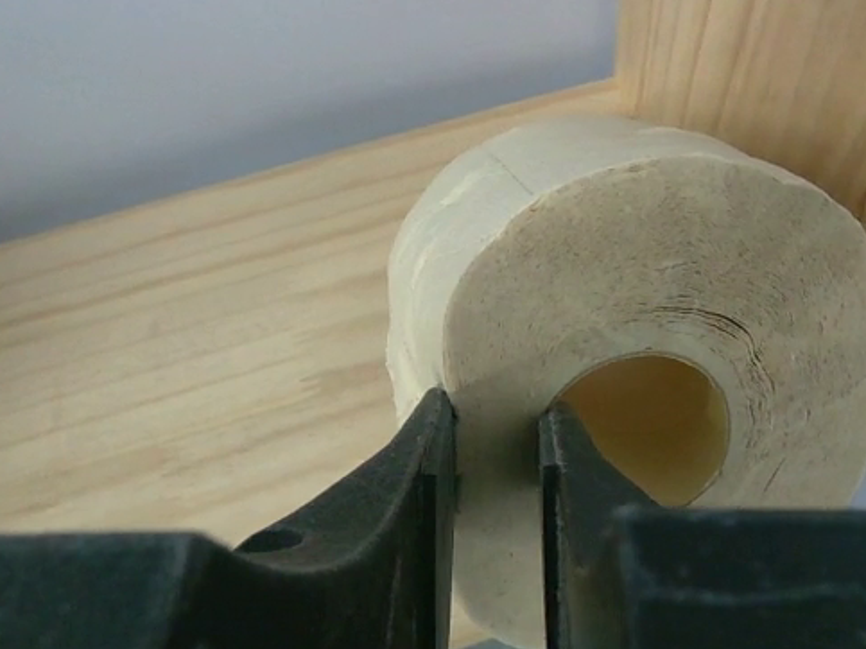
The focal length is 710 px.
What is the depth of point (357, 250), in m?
0.300
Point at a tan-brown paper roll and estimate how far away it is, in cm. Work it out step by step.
Position in the image: (639, 271)
Edge pixels: (460, 420), (861, 228)
Size in pixels = sqrt((861 - 460)^2 + (420 - 228)^2) = 445 px
True size: about 8.3 cm
Depth = focal length * true size / size in pixels = 710 * 8.3 / 445 = 13.2 cm
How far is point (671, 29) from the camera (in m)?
0.251
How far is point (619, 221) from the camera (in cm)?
11.9
